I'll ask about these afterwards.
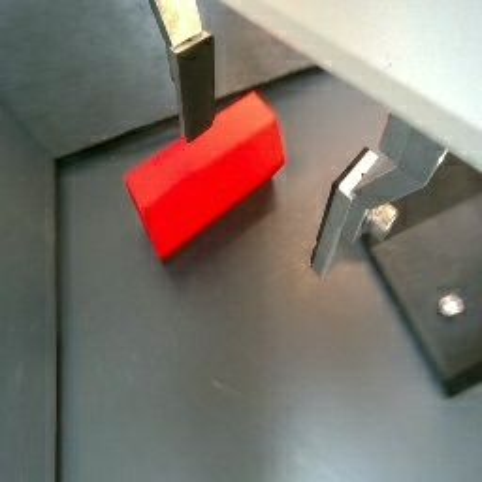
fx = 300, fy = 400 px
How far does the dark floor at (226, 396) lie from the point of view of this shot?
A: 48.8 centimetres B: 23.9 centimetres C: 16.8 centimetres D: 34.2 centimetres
C: 16.8 centimetres

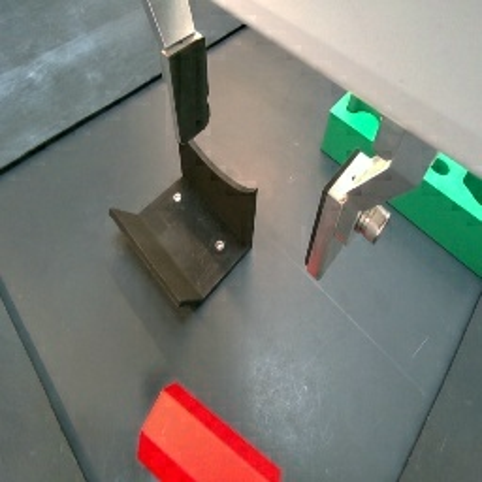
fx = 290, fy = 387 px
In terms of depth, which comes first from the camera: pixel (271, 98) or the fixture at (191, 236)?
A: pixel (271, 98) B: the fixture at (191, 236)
B: the fixture at (191, 236)

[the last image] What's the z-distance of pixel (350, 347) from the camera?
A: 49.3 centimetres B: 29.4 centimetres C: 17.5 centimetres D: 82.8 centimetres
B: 29.4 centimetres

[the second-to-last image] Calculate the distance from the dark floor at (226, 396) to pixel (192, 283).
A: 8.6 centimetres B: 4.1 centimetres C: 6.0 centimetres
C: 6.0 centimetres

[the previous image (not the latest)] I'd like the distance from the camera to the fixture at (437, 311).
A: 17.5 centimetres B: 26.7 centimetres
A: 17.5 centimetres

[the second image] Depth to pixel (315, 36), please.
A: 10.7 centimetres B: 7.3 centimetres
B: 7.3 centimetres

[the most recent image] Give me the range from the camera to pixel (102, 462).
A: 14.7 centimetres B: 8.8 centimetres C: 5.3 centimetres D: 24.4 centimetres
D: 24.4 centimetres

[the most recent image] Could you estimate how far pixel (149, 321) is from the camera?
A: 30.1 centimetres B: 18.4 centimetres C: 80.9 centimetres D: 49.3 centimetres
A: 30.1 centimetres

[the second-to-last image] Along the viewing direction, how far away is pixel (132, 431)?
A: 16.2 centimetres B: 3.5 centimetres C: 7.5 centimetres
A: 16.2 centimetres

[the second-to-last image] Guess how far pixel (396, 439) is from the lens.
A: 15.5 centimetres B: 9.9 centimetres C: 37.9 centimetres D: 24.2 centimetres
A: 15.5 centimetres

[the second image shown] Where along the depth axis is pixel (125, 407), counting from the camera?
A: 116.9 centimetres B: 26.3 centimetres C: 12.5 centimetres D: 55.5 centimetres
B: 26.3 centimetres

